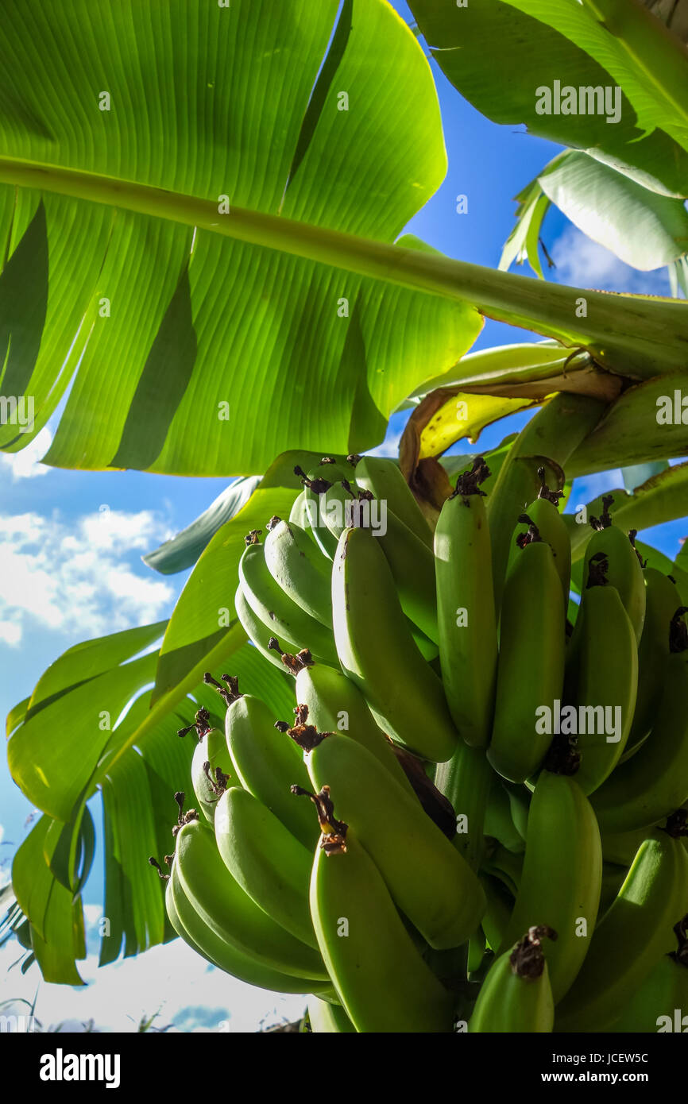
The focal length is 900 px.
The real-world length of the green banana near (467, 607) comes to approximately 7 inches.
